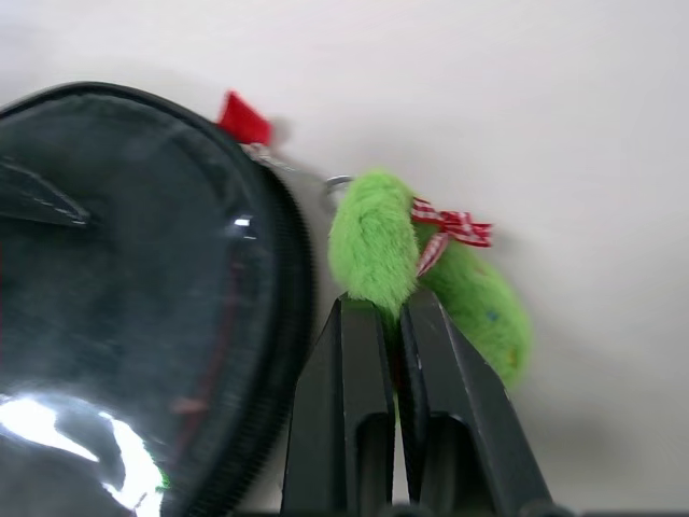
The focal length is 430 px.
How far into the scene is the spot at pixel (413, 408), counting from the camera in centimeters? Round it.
7 centimetres

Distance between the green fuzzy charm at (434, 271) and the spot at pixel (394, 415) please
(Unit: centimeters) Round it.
5 centimetres

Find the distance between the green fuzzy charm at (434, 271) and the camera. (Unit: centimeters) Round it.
11 centimetres

